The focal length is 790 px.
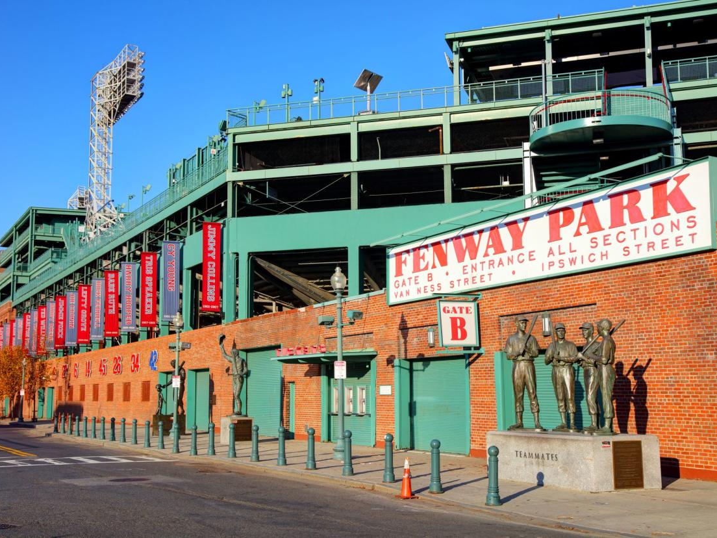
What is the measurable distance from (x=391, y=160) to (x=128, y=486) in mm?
24804

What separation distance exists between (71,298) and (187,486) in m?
52.9

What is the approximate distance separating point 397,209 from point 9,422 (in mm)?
44181

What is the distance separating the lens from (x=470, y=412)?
2217 cm

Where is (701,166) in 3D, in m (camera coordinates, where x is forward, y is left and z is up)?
(16.05, -6.92, 2.08)

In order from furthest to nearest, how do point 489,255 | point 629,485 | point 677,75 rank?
point 677,75 → point 489,255 → point 629,485

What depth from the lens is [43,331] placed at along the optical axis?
238ft

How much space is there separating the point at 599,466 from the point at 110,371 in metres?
46.2

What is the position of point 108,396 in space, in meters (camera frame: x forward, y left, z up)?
(55.02, 17.51, -8.92)

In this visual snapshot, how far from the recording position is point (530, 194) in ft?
64.5

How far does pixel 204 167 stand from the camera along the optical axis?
145 ft

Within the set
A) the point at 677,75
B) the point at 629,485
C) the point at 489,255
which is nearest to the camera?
the point at 629,485

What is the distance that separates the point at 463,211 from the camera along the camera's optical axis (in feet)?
115

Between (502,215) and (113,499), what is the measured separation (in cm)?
1249

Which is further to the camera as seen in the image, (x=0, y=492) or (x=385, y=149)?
(x=385, y=149)

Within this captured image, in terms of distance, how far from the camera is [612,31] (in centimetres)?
4030

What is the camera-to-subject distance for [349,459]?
58.2ft

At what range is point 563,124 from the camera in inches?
1046

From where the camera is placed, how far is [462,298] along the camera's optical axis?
22.3m

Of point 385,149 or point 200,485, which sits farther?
point 385,149

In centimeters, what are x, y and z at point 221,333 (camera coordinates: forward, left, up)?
(3701, 645, -303)

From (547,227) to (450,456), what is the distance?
286 inches

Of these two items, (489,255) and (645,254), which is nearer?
(645,254)
